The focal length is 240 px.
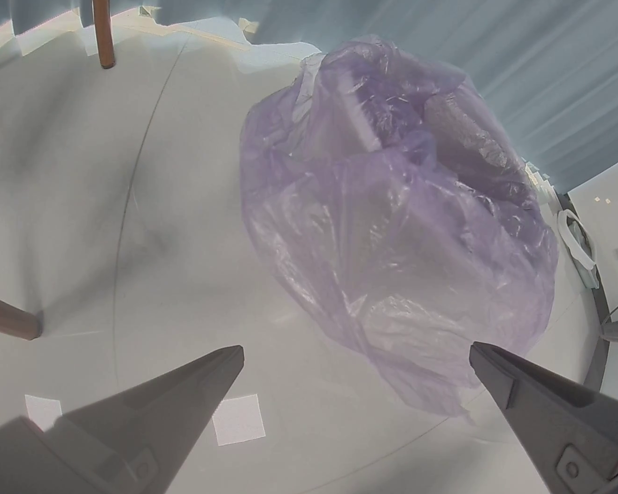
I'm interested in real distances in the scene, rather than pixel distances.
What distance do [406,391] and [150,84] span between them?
62.6 centimetres

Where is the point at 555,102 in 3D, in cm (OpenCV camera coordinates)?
(84.4, -50.6, 49.2)

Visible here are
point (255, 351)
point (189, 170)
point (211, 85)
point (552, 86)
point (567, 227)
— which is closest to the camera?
point (255, 351)

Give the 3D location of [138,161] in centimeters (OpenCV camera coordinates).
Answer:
(-22.9, -10.6, 28.4)

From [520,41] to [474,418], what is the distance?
873 mm

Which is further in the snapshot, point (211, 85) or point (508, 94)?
point (508, 94)

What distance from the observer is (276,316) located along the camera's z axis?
0.958ft

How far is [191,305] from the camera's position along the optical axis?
10.26 inches

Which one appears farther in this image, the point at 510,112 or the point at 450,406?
the point at 510,112

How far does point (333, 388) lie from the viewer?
0.281 metres

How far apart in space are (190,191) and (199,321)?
0.160 m

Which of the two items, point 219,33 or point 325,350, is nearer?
point 325,350

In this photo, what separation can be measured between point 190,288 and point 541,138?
4.135 feet

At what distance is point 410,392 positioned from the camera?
310 mm

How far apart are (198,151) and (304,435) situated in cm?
38.6

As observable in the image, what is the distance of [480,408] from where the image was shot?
337mm

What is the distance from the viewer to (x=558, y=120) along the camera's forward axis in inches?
21.89

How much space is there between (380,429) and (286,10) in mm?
740

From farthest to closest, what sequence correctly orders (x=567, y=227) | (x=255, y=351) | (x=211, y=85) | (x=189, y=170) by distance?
(x=567, y=227) > (x=211, y=85) > (x=189, y=170) > (x=255, y=351)

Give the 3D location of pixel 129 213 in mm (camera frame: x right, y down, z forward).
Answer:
(-216, -35, 262)

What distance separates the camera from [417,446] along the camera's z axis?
0.278 m

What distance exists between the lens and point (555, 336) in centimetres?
53.4

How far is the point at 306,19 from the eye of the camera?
1.367 ft
